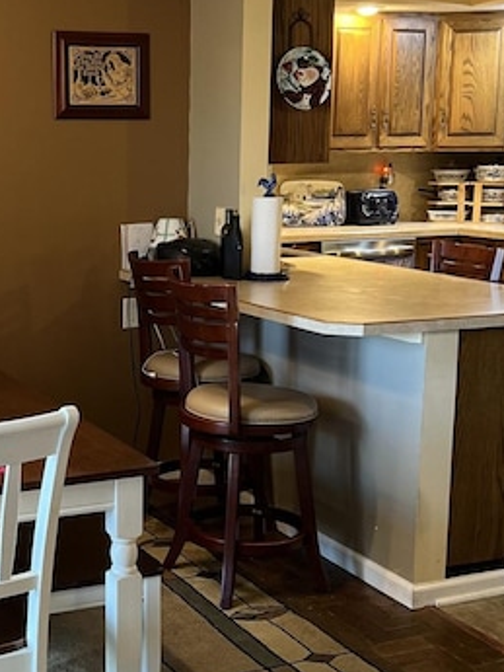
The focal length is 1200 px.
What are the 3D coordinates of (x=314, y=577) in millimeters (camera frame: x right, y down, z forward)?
(198, 783, 3911)

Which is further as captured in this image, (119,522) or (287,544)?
(287,544)

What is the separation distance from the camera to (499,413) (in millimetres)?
3890

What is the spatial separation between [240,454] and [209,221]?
4.77 ft

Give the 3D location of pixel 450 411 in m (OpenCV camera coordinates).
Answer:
(0.60, 0.24, 3.77)

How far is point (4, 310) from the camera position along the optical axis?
4684 mm

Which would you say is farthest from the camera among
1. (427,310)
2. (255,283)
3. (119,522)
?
(255,283)

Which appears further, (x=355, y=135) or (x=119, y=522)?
(x=355, y=135)

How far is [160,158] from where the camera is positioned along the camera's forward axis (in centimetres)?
496

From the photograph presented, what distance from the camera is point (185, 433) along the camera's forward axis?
12.9ft

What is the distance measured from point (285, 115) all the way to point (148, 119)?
0.57 m

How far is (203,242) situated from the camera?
4669 millimetres

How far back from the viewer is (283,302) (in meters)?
4.00

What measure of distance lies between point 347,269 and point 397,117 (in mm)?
2434

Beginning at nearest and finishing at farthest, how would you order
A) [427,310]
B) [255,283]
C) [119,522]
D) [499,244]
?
[119,522]
[427,310]
[255,283]
[499,244]

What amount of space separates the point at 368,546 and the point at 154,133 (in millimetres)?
1944

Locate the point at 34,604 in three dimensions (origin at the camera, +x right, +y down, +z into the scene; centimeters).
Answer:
(-44, 55, 240)

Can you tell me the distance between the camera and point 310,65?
478 centimetres

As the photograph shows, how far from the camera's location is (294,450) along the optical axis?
3826 millimetres

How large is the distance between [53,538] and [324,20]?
299 cm

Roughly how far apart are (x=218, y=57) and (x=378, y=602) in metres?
2.21

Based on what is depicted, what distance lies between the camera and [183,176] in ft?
16.5

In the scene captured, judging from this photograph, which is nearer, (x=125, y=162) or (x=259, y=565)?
(x=259, y=565)
